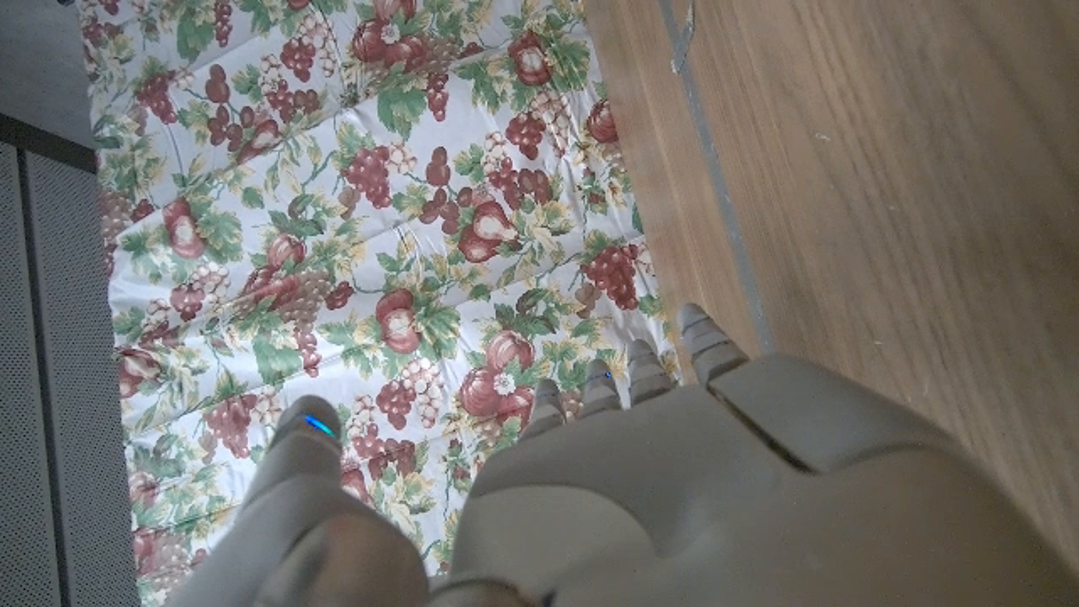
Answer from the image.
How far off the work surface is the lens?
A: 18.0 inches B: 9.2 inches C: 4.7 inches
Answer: C: 4.7 inches
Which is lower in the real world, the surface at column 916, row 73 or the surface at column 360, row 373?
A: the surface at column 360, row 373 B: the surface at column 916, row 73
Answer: B: the surface at column 916, row 73
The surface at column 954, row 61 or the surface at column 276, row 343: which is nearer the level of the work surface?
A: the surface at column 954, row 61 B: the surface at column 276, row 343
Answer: A: the surface at column 954, row 61
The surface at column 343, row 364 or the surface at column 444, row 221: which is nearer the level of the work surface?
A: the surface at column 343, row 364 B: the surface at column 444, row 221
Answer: B: the surface at column 444, row 221
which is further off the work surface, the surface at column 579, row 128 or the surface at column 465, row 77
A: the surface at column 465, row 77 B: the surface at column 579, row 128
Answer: A: the surface at column 465, row 77
